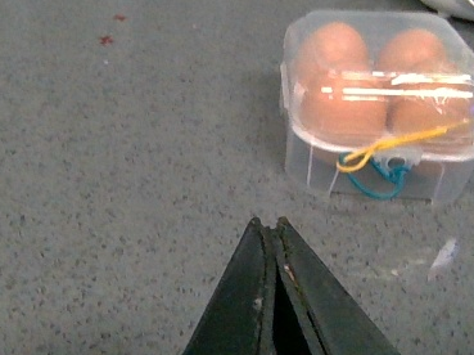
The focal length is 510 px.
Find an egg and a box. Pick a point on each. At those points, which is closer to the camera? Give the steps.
Egg: at (414, 49), depth ≈ 28.5 cm
Box: at (391, 102), depth ≈ 24.1 cm
Compare the depths: 24.1 < 28.5
Closer: box
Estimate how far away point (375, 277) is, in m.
0.220
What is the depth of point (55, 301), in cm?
20.2
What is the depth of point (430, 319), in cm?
20.4
